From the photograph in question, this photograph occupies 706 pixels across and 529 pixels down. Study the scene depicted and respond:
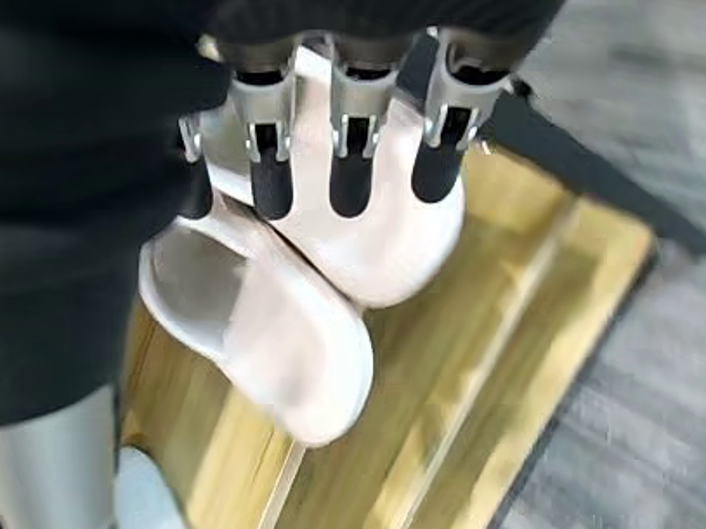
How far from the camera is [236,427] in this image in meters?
0.356

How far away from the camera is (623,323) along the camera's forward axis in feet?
2.053

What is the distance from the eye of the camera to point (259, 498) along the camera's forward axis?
330 millimetres

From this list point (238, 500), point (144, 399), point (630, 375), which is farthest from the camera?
point (630, 375)

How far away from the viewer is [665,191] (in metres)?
0.622

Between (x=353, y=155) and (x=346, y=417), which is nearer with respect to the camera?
(x=353, y=155)

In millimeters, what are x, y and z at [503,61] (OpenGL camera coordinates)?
(29, 40, -122)

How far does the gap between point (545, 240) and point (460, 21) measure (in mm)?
364

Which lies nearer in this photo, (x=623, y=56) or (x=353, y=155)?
(x=353, y=155)

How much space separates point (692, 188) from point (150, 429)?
1.841 ft

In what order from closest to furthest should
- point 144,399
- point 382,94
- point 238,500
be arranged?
point 382,94, point 238,500, point 144,399

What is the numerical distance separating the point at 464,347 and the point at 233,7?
1.316 ft

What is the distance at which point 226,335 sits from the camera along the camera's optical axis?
32.8 centimetres

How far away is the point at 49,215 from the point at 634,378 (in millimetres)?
659

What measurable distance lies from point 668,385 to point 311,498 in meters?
0.366

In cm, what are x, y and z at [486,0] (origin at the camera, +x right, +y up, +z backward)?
(1.6, 3.3, -7.7)

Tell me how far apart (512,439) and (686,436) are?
6.05 inches

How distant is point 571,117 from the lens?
2.267 feet

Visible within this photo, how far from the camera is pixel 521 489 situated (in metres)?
0.657

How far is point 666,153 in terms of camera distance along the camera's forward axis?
2.059ft

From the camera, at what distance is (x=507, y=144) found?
0.298 metres

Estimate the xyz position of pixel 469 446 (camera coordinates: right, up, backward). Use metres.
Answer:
(0.123, -0.197, -0.606)

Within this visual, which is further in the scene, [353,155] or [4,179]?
[353,155]
